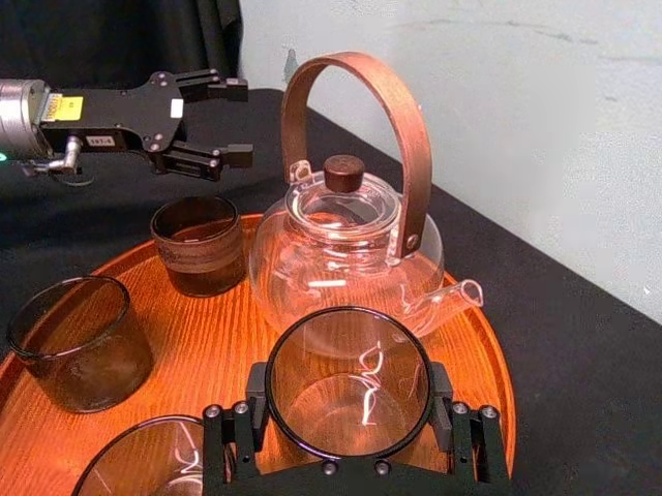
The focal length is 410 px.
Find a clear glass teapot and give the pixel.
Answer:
(347, 248)

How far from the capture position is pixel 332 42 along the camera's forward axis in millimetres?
606

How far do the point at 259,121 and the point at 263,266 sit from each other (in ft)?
1.483

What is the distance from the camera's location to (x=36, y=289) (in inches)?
13.84

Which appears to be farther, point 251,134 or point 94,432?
point 251,134

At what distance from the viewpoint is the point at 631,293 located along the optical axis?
1.099 ft

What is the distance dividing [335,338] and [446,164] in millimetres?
347

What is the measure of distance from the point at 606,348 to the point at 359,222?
20.9 centimetres

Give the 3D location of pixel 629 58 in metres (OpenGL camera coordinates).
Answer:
(0.207, 0.137, -0.282)

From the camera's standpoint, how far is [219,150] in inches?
12.04

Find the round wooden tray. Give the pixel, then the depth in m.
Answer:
(228, 340), 0.303 m

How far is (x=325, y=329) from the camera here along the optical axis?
0.188 meters

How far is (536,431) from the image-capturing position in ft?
0.814

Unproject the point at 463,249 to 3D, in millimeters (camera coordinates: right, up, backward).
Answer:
(126, 5, -393)

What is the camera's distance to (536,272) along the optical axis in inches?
14.40

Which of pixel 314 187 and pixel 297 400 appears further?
pixel 314 187

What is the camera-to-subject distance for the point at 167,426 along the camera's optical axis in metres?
0.192

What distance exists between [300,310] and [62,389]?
148 millimetres

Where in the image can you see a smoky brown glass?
[350,393]

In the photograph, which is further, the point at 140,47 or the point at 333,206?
the point at 140,47
